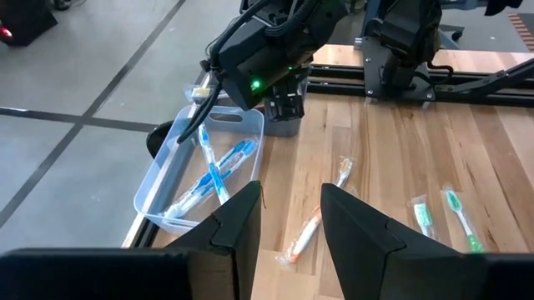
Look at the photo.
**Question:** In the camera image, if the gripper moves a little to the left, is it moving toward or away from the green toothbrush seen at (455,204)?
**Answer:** away from

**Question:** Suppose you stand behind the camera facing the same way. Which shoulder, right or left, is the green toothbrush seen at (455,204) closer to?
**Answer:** right

